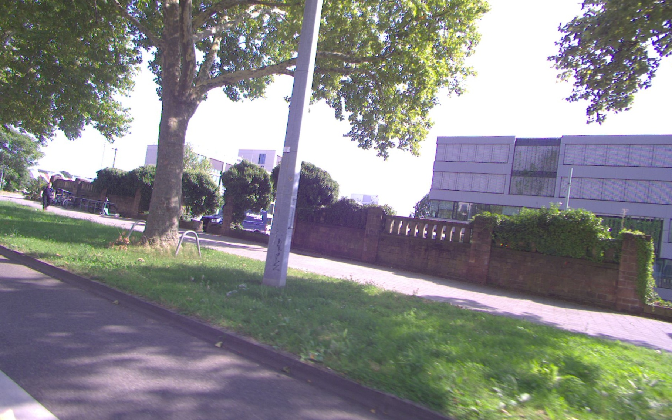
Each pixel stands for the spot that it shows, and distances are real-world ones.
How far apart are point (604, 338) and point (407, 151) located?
1112 cm

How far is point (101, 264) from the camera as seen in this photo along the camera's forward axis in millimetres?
6928

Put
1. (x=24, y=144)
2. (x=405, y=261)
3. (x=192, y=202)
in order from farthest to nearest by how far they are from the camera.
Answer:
(x=24, y=144) → (x=192, y=202) → (x=405, y=261)

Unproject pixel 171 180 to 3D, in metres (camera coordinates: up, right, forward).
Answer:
(0.78, -4.48, 10.04)

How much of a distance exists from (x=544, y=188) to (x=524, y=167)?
3.41 m

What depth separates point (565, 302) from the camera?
39.7 ft

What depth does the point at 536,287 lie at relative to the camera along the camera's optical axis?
13.0m

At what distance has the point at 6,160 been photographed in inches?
2075

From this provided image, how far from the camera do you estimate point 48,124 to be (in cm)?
2350

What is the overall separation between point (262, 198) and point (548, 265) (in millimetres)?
15213

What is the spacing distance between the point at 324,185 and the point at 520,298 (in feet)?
33.6

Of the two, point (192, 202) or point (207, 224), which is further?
point (192, 202)

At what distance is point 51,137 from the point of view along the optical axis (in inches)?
929

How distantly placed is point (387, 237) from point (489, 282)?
4545 mm

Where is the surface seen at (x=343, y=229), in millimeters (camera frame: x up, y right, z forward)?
(-924, 345, 17410)

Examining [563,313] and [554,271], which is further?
[554,271]

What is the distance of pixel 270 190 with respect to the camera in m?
21.8

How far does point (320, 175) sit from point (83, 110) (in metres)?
13.6

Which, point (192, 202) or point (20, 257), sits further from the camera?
point (192, 202)

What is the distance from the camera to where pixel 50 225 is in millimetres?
12506

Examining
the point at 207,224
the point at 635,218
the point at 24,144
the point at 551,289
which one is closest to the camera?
the point at 551,289

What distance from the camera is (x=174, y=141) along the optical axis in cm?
1022

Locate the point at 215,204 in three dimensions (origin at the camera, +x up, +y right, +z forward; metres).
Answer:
(0.32, -8.26, 25.08)
